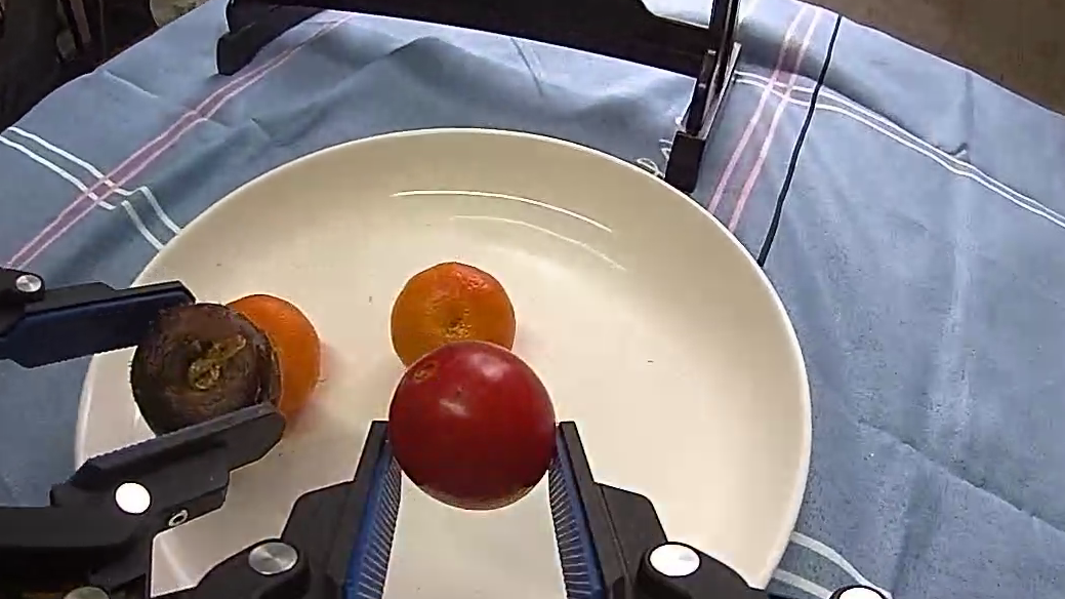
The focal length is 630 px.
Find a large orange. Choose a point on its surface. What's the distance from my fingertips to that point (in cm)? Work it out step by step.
Where the fingertips would meet: at (481, 455), depth ≈ 12.9 cm
Large orange: at (451, 302), depth ≈ 21.2 cm
Forward = object depth − fingertip depth = 21.2 − 12.9 = 8.3 cm
Right of the fingertips ≈ -0.9 cm
Down from the fingertips ≈ -2.9 cm
Distance = √(forward² + right² + down²) = √(8.3² + (-0.9)² + (-2.9)²) = 8.8 cm
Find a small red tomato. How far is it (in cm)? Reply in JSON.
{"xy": [474, 423], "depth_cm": 10.3}
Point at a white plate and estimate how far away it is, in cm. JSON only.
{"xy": [651, 325], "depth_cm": 24.0}
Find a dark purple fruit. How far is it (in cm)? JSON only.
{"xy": [206, 362], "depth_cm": 14.7}
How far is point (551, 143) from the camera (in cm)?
28.1
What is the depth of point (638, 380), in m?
0.23
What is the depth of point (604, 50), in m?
0.36
